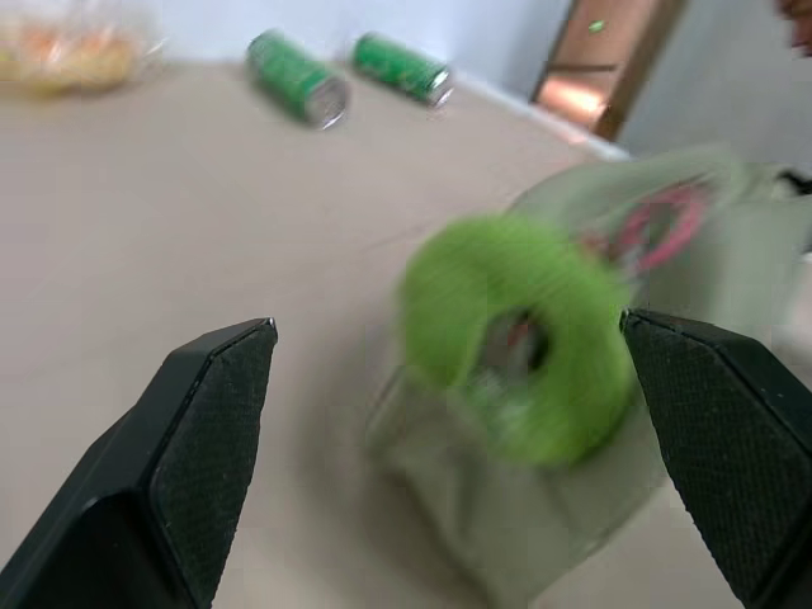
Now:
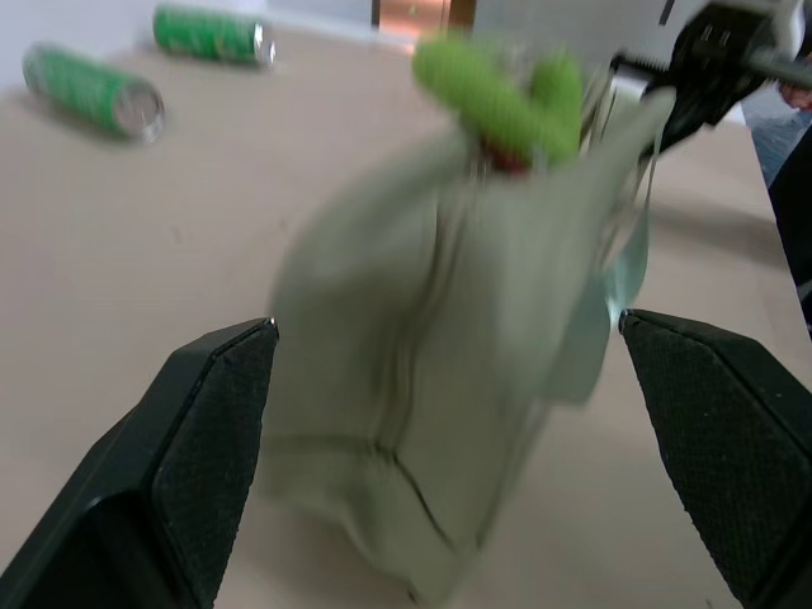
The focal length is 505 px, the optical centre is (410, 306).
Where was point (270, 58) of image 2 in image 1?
[441, 101]
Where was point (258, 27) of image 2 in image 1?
[443, 73]
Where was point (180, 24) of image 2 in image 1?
[378, 51]
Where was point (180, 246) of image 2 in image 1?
[328, 215]
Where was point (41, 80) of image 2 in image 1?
[260, 57]
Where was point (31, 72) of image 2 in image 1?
[253, 49]
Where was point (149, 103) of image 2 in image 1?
[337, 101]
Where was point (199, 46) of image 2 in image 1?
[386, 73]
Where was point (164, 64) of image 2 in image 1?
[352, 77]
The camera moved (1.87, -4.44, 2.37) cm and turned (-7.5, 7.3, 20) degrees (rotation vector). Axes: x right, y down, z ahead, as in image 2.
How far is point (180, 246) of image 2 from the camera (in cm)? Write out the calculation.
Match in image 1: (328, 215)
Lens distortion: small
Without the rotation = (328, 215) rotated by (7.5, -7.3, -20) degrees = (218, 190)
Parallax in y = 190 - 246 = -56 px
Pixels from centre = 190 - 306 = -116 px
Depth = (focal length * move down - pixels from centre * move ahead) / parallax = (505 * (-4.44) - (-116) * 2.37) / (-56) = (-2242.2 - (-274.92)) / (-56) = -1967.28 / (-56) = 35.1 cm
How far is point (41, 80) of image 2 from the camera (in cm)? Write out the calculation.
Match in image 1: (260, 57)
Lens distortion: too large to triangulate
Depth by eye ≈ 45.4 cm
